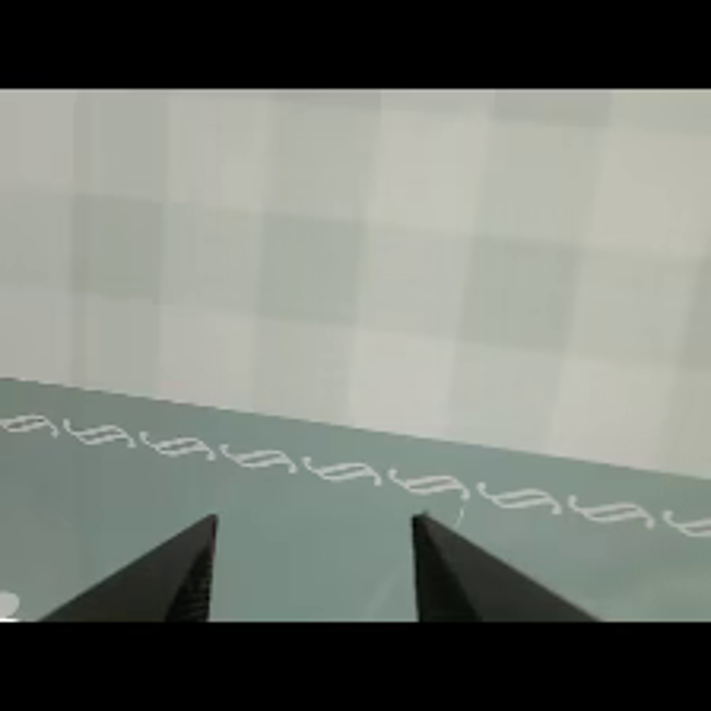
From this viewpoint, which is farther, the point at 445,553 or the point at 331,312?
the point at 331,312

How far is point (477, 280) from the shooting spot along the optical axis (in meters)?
0.280

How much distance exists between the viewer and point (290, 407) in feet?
1.004

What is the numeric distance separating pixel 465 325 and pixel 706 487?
0.372 ft

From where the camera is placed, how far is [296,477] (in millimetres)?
314

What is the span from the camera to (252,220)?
288mm

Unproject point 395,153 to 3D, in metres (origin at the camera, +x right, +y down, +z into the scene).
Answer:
(0.032, -0.090, 0.273)

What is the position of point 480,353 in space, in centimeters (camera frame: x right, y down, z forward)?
(6.8, -1.6, 28.7)

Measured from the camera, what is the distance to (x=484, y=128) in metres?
0.265

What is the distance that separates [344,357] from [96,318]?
0.107m

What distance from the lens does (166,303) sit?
0.303 meters

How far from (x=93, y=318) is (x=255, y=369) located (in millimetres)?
73

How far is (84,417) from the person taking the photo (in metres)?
0.323

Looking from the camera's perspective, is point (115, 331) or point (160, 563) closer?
point (160, 563)

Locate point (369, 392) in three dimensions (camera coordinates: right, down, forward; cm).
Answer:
(2.5, -0.1, 29.8)

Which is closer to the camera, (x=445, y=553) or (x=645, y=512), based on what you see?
(x=445, y=553)

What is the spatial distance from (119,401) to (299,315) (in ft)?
0.296

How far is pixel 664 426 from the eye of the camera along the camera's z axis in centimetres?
28.2

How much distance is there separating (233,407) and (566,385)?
5.34 inches

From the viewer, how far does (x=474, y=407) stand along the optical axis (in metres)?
0.293

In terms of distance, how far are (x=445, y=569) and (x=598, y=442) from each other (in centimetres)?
15.0
